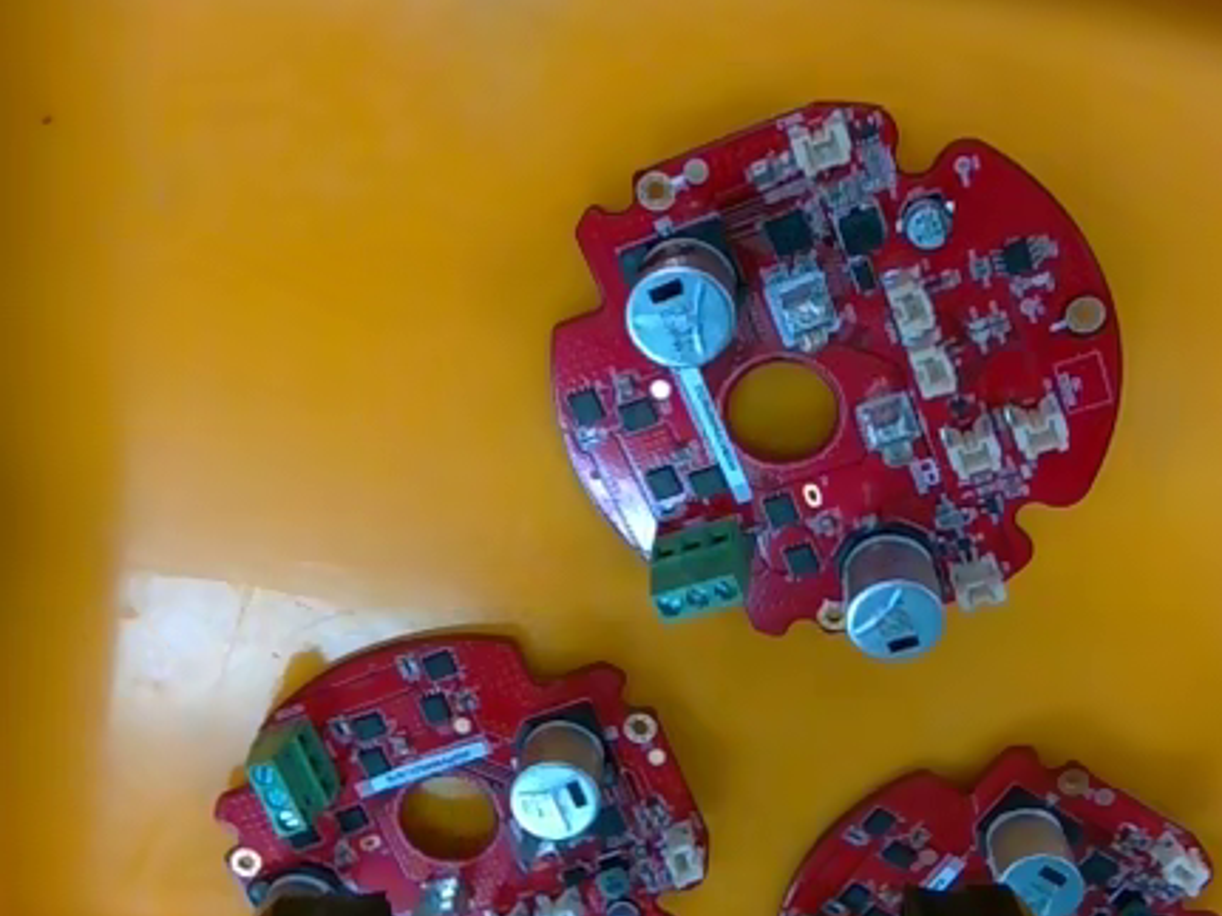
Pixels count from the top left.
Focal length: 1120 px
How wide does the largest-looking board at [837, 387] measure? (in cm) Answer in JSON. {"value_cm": 9.1}
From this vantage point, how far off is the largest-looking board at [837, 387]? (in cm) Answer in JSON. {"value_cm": 18.1}
